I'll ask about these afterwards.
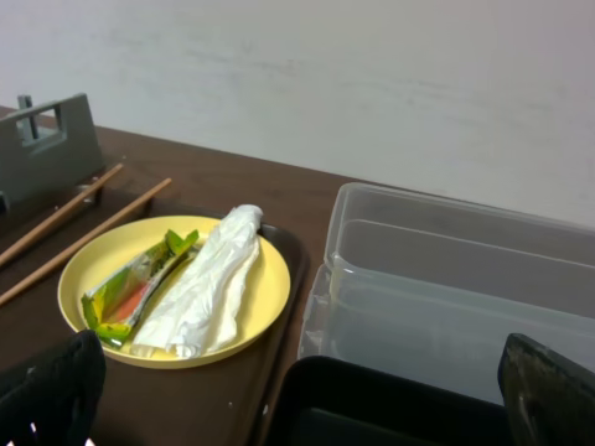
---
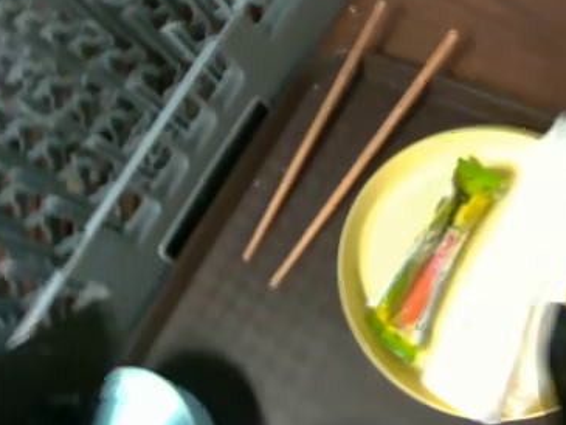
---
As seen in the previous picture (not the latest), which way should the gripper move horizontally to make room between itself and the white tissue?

right

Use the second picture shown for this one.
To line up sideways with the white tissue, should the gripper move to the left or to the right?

right

